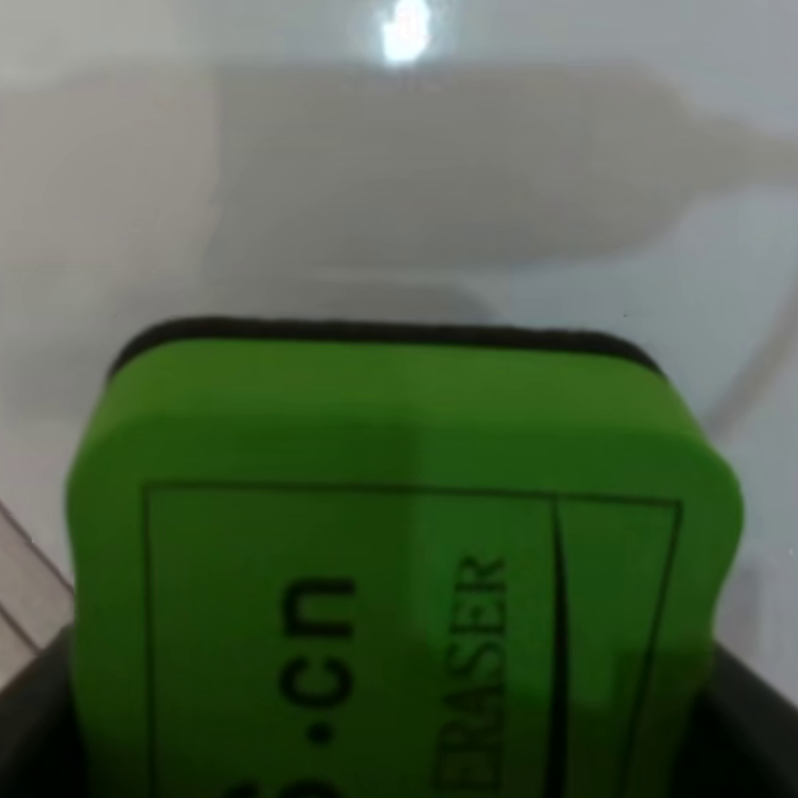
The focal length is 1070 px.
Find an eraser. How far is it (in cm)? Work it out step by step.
Pixel: (404, 578)
Edges: (74, 572), (726, 572)
Span in the image = 726 - 74 = 652 px
True span ≈ 5.5 cm
Distance from the camera = focal length · true span / span in the image = 1070 · 5.5 / 652 = 9.0 cm
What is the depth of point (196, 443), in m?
0.085
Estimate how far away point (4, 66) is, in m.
0.160
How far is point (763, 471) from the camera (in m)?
0.199
